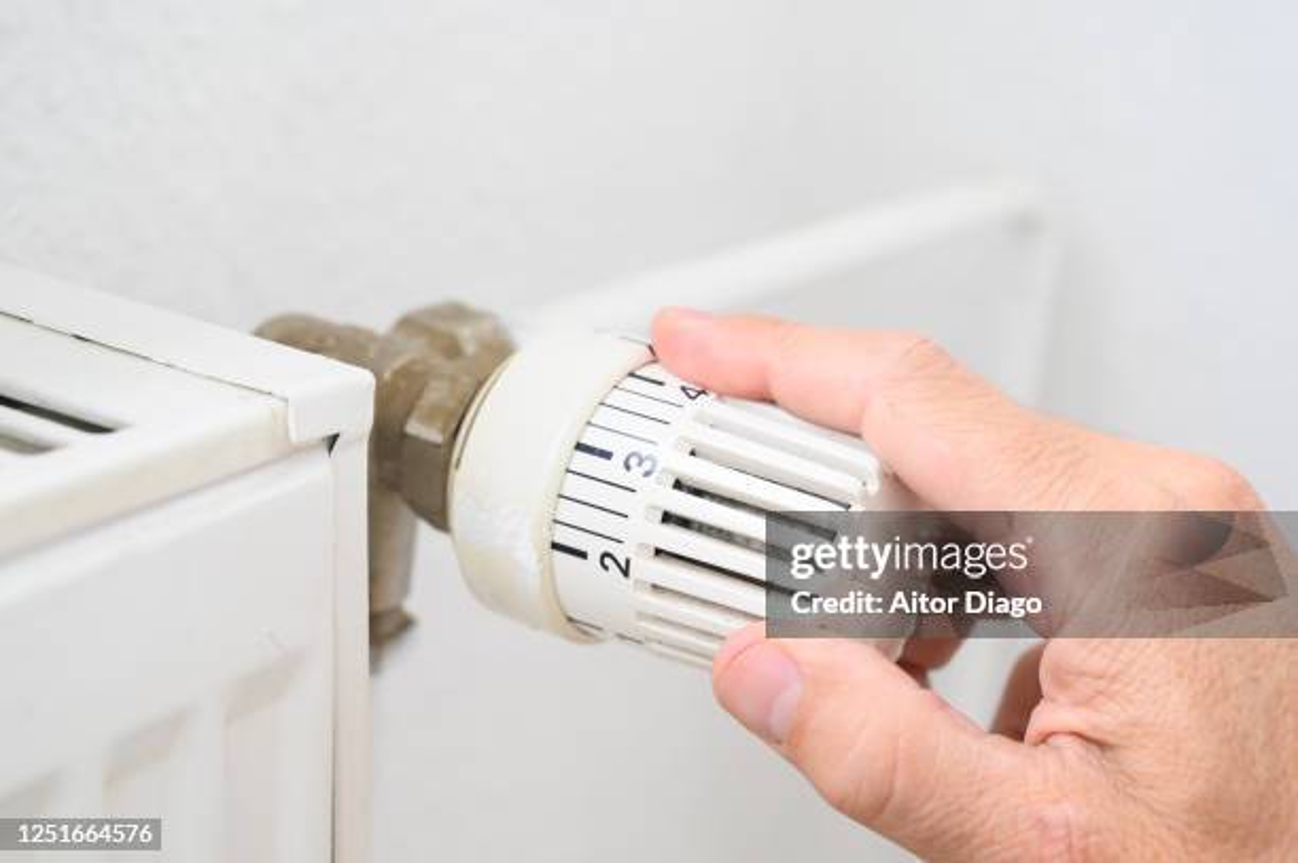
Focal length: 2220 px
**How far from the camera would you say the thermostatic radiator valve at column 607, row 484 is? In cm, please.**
30 cm

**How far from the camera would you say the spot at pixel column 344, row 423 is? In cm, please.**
28 cm

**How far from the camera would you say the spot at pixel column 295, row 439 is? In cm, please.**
28 cm

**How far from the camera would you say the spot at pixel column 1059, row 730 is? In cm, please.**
31 cm

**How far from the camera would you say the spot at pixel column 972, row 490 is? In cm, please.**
31 cm

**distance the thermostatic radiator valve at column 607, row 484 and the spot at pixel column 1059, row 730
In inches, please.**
3 in

